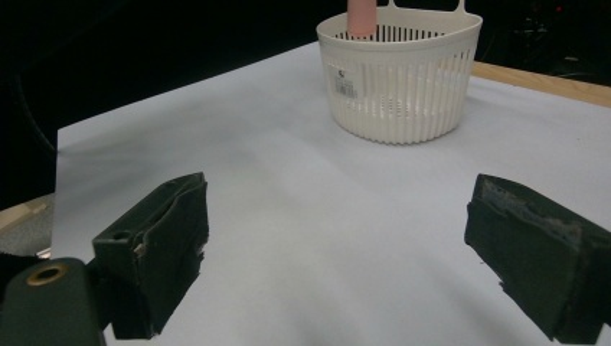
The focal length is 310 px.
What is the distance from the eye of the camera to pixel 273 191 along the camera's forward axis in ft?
0.93

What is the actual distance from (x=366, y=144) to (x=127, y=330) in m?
0.28

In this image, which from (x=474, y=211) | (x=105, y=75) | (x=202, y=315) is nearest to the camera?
(x=474, y=211)

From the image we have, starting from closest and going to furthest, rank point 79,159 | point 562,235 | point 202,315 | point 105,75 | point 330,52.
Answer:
point 562,235 < point 202,315 < point 330,52 < point 79,159 < point 105,75

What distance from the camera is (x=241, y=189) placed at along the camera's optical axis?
29.2cm

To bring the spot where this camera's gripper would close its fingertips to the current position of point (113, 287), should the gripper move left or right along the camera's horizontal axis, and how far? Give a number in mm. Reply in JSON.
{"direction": "left", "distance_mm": 47}

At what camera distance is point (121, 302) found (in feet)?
0.21

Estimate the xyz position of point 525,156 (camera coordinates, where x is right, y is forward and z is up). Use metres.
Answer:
(0.190, 0.269, 0.014)

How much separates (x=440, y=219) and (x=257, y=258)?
13.5 centimetres

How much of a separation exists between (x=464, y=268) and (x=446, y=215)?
1.83 inches

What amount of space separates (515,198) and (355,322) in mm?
132

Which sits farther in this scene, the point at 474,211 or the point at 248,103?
the point at 248,103

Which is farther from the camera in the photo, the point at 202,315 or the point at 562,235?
the point at 202,315

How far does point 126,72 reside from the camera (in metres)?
0.82

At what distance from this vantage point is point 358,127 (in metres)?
0.32

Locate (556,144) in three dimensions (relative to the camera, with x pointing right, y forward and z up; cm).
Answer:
(22.3, 27.5, 2.5)

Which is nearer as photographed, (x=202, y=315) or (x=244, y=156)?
(x=202, y=315)

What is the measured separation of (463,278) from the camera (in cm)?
18.8

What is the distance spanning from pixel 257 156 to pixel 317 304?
183 millimetres

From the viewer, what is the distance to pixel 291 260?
0.22 meters

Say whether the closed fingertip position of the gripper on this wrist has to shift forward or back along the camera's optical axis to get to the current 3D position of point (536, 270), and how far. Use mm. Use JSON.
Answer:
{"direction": "back", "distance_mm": 43}

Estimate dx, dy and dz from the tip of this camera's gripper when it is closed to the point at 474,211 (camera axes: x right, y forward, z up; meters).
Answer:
(0.039, -0.024, -0.004)

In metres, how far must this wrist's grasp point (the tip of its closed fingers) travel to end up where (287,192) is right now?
0.17

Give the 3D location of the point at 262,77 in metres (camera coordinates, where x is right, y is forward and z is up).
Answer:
(-0.071, 0.531, 0.162)

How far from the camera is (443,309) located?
176 millimetres

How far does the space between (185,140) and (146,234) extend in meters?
0.35

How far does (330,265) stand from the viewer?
0.21 metres
